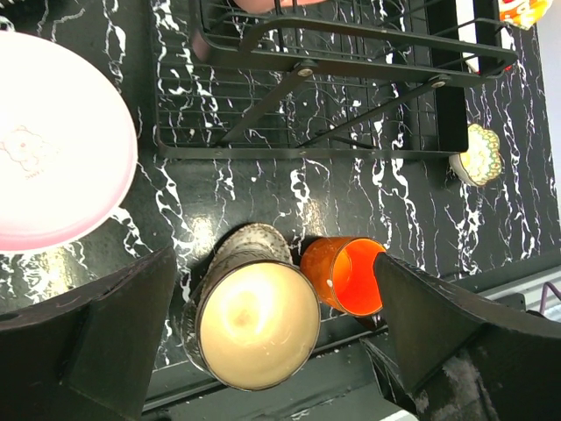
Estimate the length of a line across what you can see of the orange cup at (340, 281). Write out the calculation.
Physical size ≈ 7.9 cm
Endpoints: (339, 309), (344, 237)
Size in the image = sqrt((344 - 339)^2 + (309 - 237)^2) = 72 px
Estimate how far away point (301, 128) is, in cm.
44.9
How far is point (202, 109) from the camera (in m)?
0.399
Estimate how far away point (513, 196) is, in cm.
61.9
